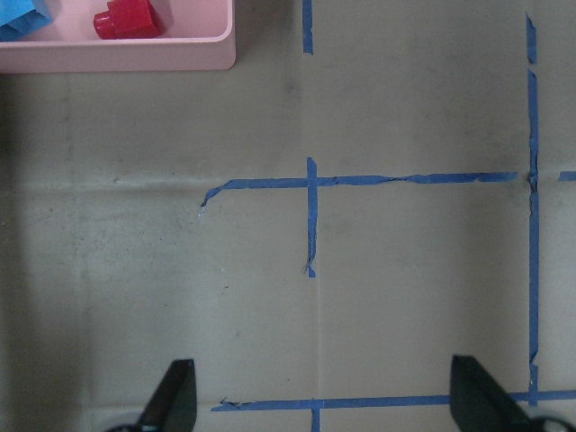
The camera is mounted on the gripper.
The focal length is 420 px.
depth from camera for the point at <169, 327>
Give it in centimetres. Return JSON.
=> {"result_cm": 45.1}
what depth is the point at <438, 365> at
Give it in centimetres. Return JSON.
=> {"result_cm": 45.6}
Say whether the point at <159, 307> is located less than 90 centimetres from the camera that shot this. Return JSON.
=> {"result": true}
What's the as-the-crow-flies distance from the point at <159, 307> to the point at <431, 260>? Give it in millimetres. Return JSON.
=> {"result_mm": 297}
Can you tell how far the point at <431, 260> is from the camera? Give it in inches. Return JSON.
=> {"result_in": 17.8}
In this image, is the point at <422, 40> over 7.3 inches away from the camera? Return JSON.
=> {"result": true}
